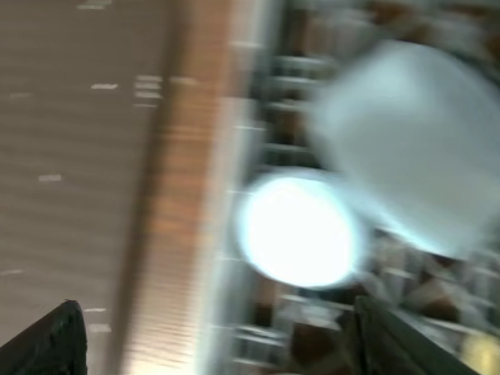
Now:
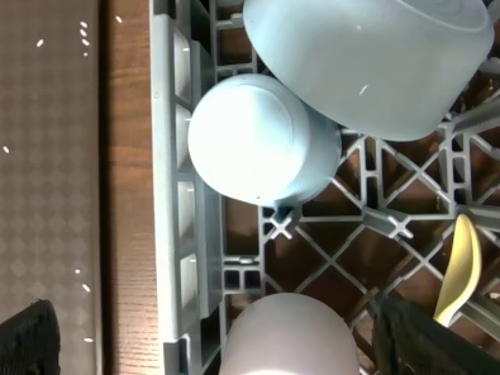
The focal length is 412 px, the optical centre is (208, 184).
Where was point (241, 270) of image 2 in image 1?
[261, 342]
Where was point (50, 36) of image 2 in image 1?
[117, 83]
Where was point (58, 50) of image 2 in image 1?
[123, 97]
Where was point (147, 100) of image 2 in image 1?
[197, 160]
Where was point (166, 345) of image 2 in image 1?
out of view
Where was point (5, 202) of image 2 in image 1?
[42, 228]
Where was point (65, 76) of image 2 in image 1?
[124, 122]
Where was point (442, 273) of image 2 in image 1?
out of view
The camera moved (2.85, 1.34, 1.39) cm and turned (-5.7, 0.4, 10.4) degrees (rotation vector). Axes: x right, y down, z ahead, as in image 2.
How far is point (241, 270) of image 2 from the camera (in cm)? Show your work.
In image 1: (261, 342)
Lens distortion: small
With the camera's turn undone = (261, 342) rotated by (5.7, -0.4, -10.4) degrees = (280, 285)
Parallax in x = 280 - 241 = 39 px
Pixels from centre = 280 - 208 = 72 px
Depth = (focal length × move right - pixels from centre × move ahead) / parallax = (412 × 2.85 - 72 × 1.39) / 39 = (1174.2 - 100.08) / 39 = 1074.12 / 39 = 27.5 cm
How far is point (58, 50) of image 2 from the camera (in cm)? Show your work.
In image 1: (123, 97)
Lens distortion: small
With the camera's turn undone = (123, 97) rotated by (5.7, -0.4, -10.4) degrees = (99, 71)
Parallax in x = 99 - 58 = 41 px
Pixels from centre = 99 - 208 = -109 px
Depth = (focal length × move right - pixels from centre × move ahead) / parallax = (412 × 2.85 - (-109) × 1.39) / 41 = (1174.2 - (-151.51)) / 41 = 1325.71 / 41 = 32.3 cm
